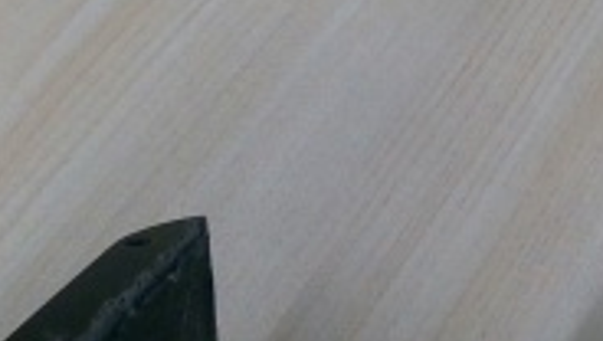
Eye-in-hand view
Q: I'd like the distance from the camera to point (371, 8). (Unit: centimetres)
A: about 14.8 centimetres
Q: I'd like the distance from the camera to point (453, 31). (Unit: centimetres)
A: about 14.4 centimetres
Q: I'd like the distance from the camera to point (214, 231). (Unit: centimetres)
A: about 12.9 centimetres
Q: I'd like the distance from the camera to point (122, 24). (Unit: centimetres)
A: about 15.1 centimetres
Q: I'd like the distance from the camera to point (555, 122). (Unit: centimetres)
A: about 13.2 centimetres
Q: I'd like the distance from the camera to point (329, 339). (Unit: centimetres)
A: about 11.8 centimetres
